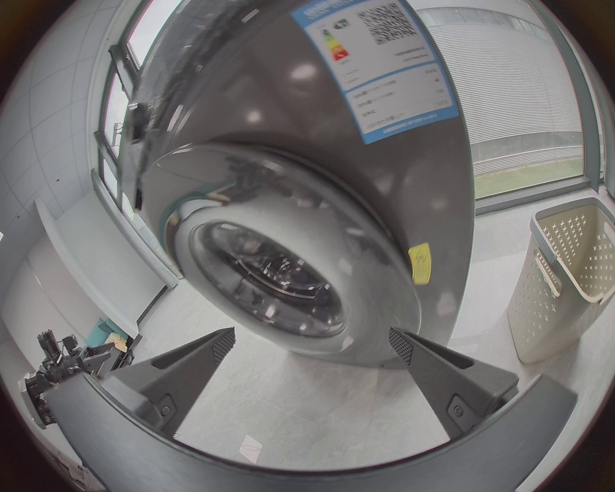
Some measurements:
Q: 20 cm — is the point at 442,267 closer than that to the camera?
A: Yes.
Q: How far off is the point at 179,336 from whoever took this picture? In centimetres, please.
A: It's 119.0 cm away.
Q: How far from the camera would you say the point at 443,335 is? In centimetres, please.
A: The point at 443,335 sits about 20.7 cm away.
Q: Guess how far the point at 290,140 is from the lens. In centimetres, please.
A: Approximately 11.3 cm.
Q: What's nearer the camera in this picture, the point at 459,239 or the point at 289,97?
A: The point at 289,97 sits closer.
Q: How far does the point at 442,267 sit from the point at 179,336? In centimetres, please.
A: Just about 190.3 cm.
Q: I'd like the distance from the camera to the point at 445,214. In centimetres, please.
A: Close to 10.6 cm.
